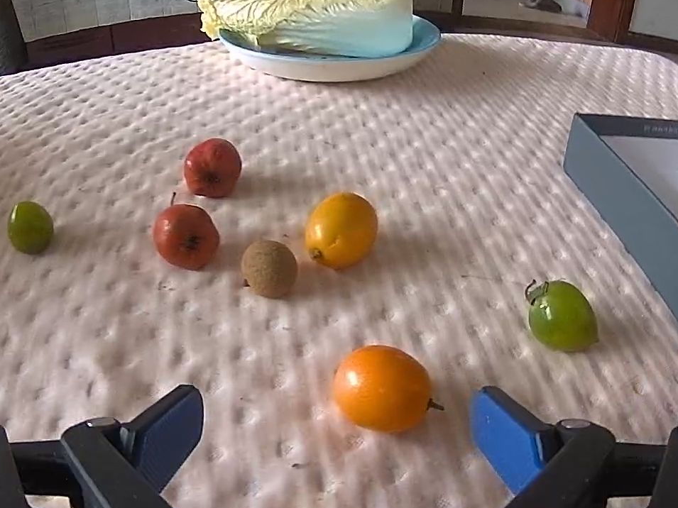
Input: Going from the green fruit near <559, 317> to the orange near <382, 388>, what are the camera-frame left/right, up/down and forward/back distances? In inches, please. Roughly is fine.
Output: 3 left, 1 down, 1 back
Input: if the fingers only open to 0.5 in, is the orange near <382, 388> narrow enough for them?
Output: No.
